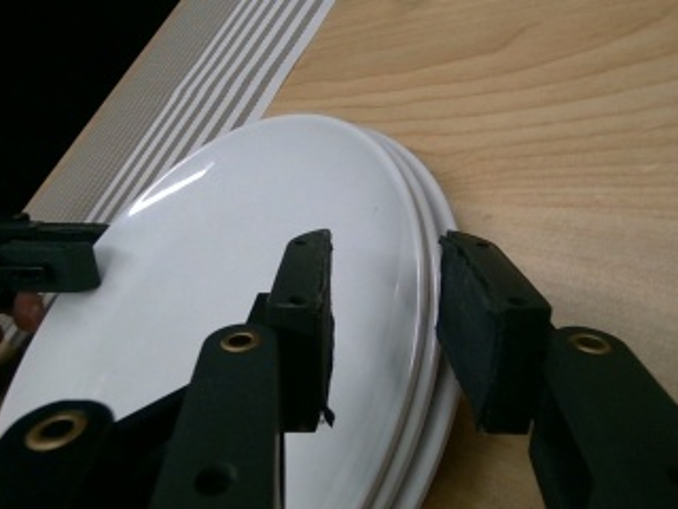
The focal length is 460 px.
Q1. the depth at the surface at x=657, y=367?
A: 0.146 meters B: 0.102 meters
A1. B: 0.102 meters

Q2. the depth at the surface at x=253, y=83?
A: 0.644 meters B: 0.305 meters
A2. B: 0.305 meters

Q3. the depth at the surface at x=323, y=130?
A: 0.188 meters B: 0.702 meters C: 0.364 meters D: 1.356 meters
A3. A: 0.188 meters

